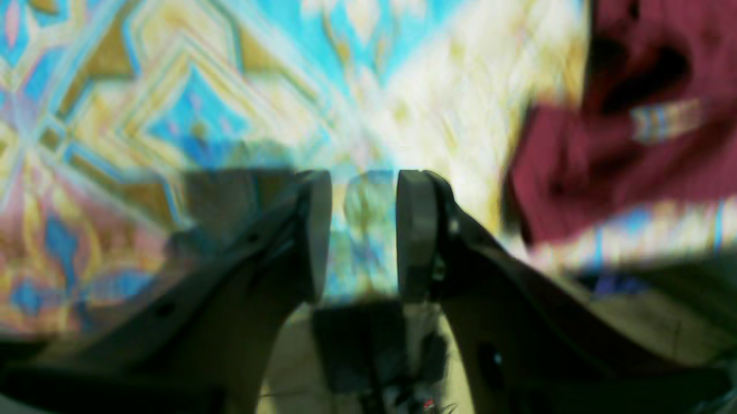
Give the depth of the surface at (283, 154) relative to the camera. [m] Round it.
0.13 metres
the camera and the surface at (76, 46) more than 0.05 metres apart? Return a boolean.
true
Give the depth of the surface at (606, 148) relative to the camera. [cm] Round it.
15 centimetres
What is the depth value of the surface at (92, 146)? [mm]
115 millimetres
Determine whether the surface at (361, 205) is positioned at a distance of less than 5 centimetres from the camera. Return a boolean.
false
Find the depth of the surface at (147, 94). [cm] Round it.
11 centimetres
